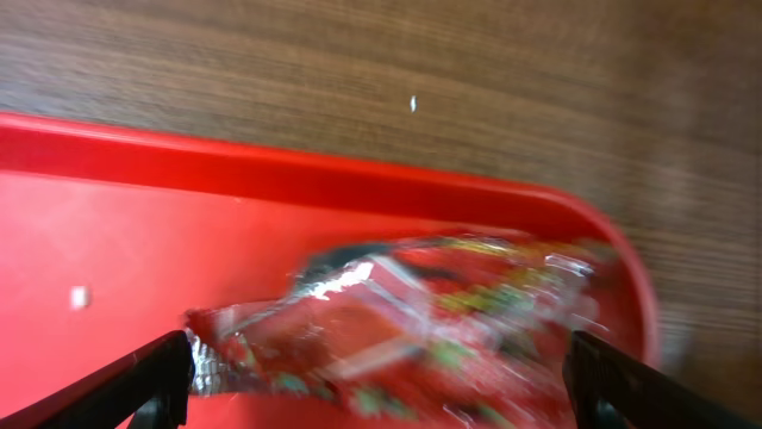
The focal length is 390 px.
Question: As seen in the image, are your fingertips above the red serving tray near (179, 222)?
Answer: No

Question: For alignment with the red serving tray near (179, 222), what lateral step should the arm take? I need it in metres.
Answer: Left by 0.062 m

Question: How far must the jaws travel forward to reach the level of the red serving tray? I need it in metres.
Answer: Around 0.036 m

